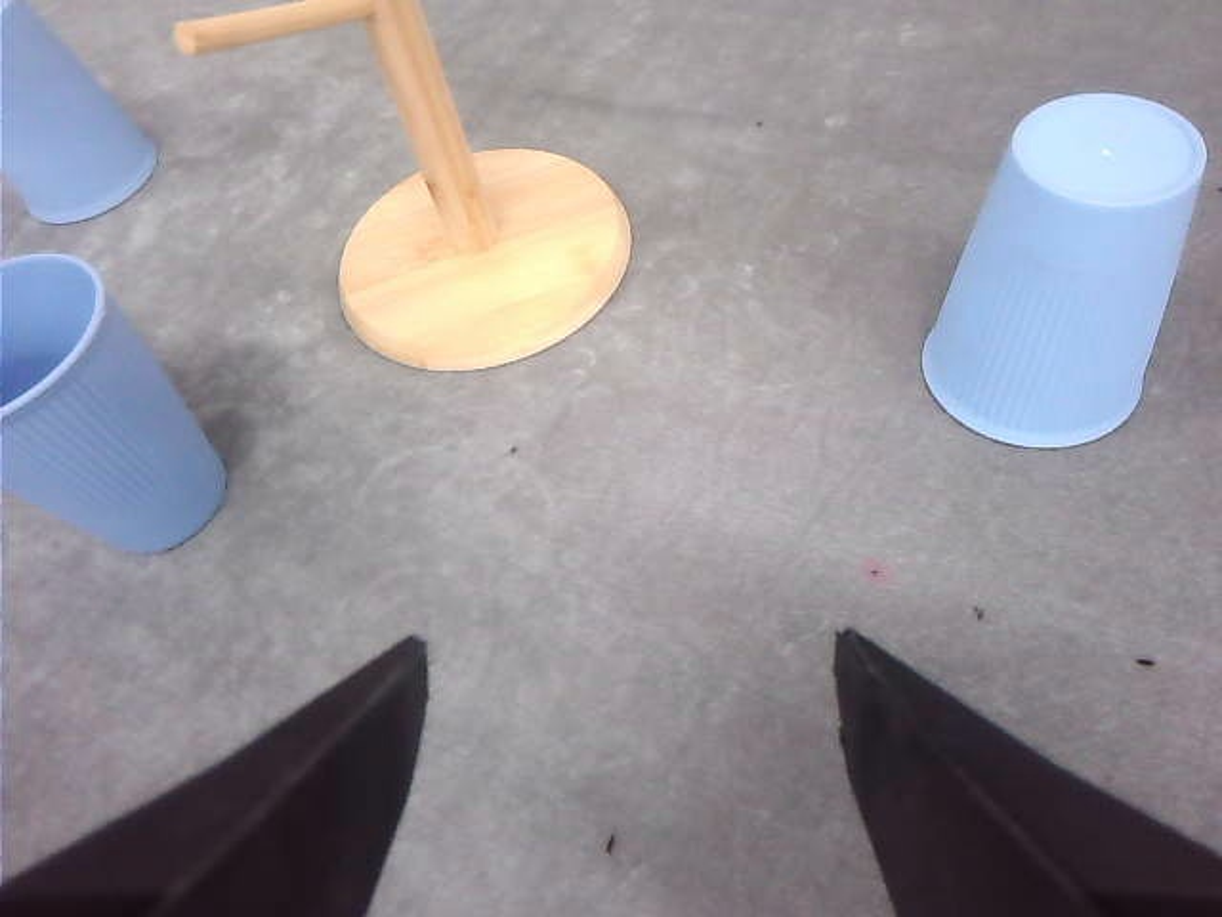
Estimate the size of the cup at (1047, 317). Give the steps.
True size ≈ 12.6 cm
Opposite edges: (1011, 442), (1113, 94)
Size in pixels = √((1113 − 1011)² + (442 − 94)²) = 363 px
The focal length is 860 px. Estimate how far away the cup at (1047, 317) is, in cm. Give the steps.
Depth = focal length × true size ÷ size in pixels = 860 × 12.6 ÷ 363 = 29.9 cm
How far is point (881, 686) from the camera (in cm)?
10.7
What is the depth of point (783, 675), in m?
0.303
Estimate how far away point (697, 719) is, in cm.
29.8
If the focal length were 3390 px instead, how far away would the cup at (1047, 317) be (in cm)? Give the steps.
Depth = focal length × true size ÷ size in pixels = 3390 × 12.6 ÷ 363 = 117.7 cm
